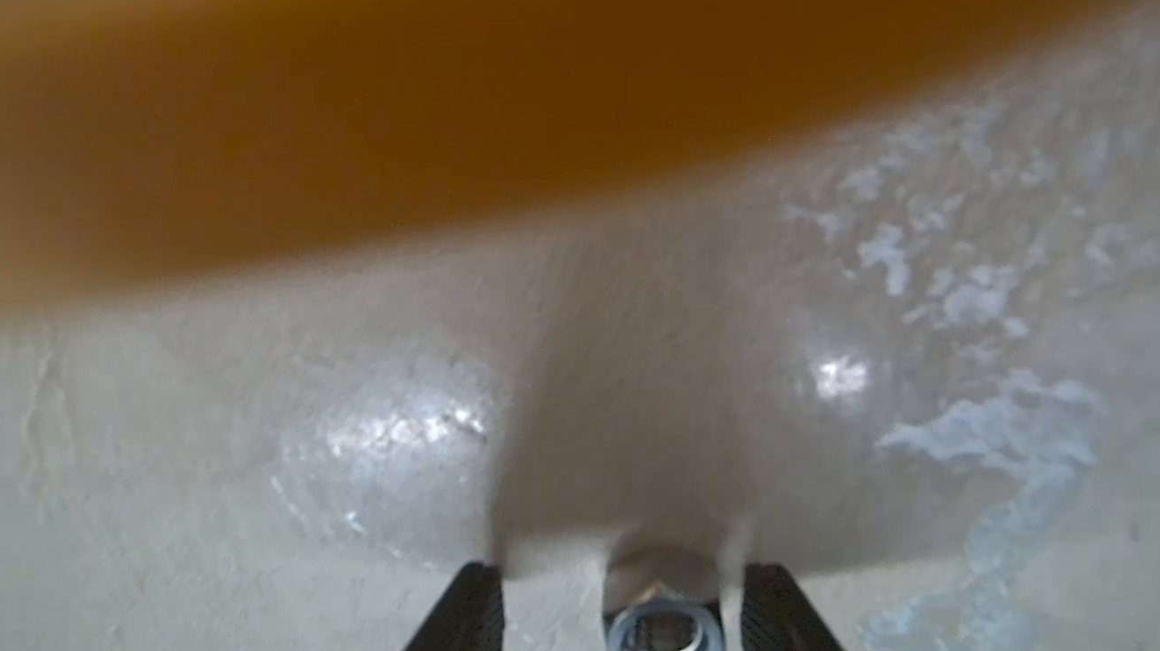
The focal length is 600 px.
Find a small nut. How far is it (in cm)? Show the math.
Position in the image: (664, 633)
Opposite edges: (603, 623), (719, 611)
Span in pixels = √((719 - 603)² + (623 - 611)²) = 117 px
Physical span ≈ 1.9 cm
Distance = focal length × physical span / span in pixels = 600 × 1.9 / 117 = 9.7 cm
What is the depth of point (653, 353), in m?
0.089
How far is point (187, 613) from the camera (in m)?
0.107
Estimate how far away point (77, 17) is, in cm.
7.4
